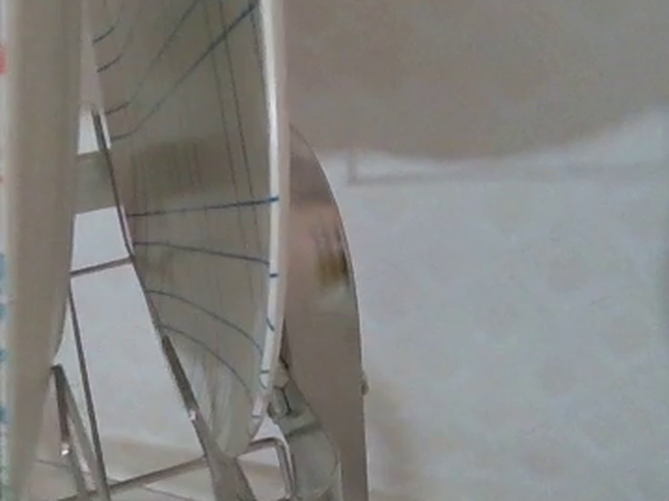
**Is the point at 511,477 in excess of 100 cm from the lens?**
nope

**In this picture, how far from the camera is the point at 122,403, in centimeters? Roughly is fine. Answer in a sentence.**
It's 57 cm away.

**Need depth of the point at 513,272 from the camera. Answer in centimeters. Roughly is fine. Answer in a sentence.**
I'd say 41 cm.

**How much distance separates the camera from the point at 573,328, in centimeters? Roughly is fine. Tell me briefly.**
About 41 cm.

